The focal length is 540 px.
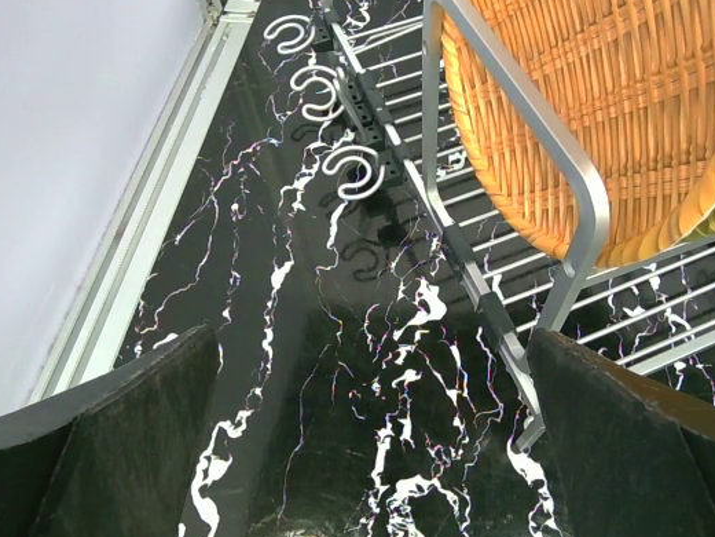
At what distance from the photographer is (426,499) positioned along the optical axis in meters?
0.358

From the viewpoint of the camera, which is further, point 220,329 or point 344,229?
point 344,229

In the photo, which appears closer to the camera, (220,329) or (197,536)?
(197,536)

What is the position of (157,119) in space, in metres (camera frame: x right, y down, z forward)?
(-0.218, -0.163, 0.595)

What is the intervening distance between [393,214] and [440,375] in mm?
149

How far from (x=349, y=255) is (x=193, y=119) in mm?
243

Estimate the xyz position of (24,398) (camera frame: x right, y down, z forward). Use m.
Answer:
(-0.277, 0.108, 0.454)

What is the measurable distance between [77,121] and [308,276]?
0.249m

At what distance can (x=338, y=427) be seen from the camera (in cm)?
38.6

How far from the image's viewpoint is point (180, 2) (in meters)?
0.622

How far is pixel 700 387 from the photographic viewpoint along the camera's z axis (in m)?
0.376

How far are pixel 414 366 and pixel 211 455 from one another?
0.523 ft

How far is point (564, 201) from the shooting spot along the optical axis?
22.2 centimetres

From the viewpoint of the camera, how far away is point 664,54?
0.523 feet

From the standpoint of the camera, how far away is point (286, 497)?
36.6 cm

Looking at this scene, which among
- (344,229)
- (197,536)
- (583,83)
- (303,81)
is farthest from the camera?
(303,81)

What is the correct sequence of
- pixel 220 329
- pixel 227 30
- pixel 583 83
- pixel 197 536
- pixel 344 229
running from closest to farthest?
pixel 583 83
pixel 197 536
pixel 220 329
pixel 344 229
pixel 227 30

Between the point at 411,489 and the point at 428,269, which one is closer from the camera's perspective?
the point at 411,489

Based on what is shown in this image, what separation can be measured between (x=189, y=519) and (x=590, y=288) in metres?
0.344

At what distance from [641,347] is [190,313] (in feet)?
1.161

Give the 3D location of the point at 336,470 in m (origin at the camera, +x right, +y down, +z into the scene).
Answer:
(-0.015, 0.140, 0.372)

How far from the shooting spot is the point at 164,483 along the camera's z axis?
0.370 ft

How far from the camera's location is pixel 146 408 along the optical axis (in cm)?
10.4
